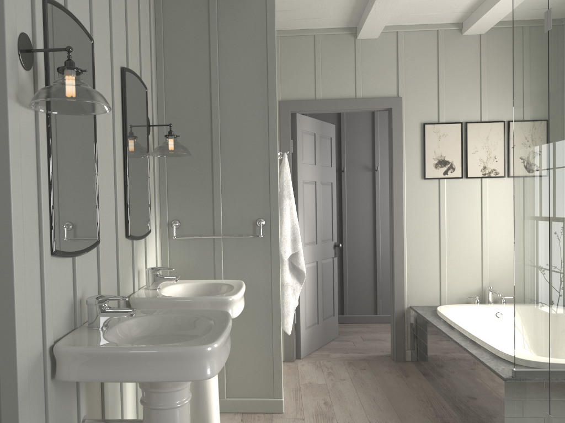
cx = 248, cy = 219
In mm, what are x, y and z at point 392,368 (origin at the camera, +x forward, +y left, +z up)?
(3899, -1152, -1198)

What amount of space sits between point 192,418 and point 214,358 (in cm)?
116

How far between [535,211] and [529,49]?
73cm

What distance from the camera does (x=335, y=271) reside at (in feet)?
15.7

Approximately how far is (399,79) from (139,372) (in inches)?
133

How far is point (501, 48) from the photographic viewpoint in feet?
13.0

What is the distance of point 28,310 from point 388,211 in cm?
448

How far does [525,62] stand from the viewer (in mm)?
2227

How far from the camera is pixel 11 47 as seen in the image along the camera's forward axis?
53.7 inches

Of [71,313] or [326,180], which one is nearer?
[71,313]

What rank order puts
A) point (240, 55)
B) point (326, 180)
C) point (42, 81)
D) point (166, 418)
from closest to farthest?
point (42, 81) → point (166, 418) → point (240, 55) → point (326, 180)

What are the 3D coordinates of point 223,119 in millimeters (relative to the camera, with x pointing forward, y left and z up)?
(3086, 155, 633)

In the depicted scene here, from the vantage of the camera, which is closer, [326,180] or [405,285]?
[405,285]

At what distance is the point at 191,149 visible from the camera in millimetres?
3103

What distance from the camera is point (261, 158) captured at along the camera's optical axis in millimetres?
3079

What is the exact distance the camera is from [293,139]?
4135 millimetres

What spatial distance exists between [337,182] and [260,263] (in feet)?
8.31

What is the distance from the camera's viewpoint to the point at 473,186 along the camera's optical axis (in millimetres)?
4008

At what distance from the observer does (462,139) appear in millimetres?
3982

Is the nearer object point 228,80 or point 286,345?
point 228,80

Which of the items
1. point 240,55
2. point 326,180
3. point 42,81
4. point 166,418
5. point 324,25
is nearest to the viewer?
point 42,81

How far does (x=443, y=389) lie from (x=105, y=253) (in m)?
2.46

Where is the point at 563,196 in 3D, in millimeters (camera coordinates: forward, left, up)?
(1953, -1263, 91)
